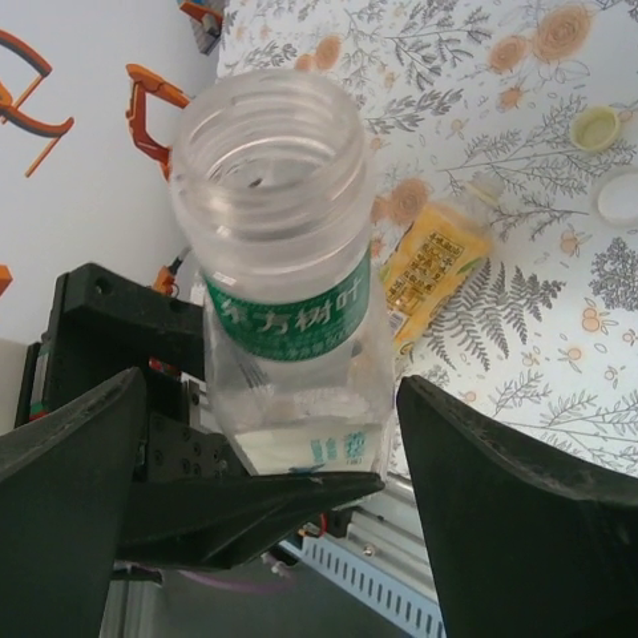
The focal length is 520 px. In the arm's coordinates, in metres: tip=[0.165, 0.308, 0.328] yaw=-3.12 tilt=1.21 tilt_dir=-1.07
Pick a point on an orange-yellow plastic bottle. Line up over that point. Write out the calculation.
Orange-yellow plastic bottle: pixel (433, 258)
Going straight down, the gripper lands at: (270, 384)
Error right in the image ≈ -0.112 m (as if seen from straight overhead; perspective puts the point's pixel right of the landing spot)
Error up in the image ≈ 0.093 m
Image right, in the arm's axes = (cos(yaw), sin(yaw)) = (cos(-3.12), sin(-3.12)) = (-1.000, -0.022)
Image up, in the arm's axes = (-sin(yaw), cos(yaw)) = (0.022, -1.000)
Move = error right · image right + error up · image up = -0.112 · (-1.000, -0.022) + 0.093 · (0.022, -1.000) = (0.114, -0.091) m
New position = tip + move = (0.165, 0.308) + (0.114, -0.091) = (0.279, 0.217) m
Length of the move = √(0.114² + (-0.091)²) = 0.146 m
Lined up before the move (within 0.02 m)? 0.146 ≥ 0.02, so no
